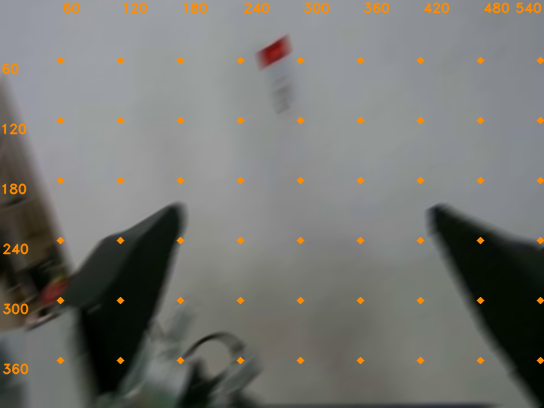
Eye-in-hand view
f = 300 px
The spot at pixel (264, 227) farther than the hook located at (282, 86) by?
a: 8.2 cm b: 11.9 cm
a: 8.2 cm
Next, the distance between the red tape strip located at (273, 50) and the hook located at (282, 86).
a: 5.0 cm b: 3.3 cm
a: 5.0 cm
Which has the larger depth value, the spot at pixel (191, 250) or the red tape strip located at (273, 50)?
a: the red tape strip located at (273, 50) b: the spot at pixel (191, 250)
b: the spot at pixel (191, 250)
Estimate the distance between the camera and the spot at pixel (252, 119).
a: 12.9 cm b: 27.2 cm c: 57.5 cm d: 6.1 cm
c: 57.5 cm
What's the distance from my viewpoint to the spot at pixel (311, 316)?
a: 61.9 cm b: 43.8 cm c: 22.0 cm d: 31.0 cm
a: 61.9 cm
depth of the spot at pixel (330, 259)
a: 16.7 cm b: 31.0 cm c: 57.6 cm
c: 57.6 cm
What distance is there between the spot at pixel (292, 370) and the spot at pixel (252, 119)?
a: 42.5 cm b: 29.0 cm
a: 42.5 cm
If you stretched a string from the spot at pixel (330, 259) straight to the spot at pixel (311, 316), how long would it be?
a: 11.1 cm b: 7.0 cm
a: 11.1 cm
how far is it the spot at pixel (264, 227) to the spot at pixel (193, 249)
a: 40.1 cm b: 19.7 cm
b: 19.7 cm
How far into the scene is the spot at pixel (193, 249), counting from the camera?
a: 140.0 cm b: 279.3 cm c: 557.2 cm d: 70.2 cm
d: 70.2 cm
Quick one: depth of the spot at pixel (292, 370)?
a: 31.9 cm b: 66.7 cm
b: 66.7 cm
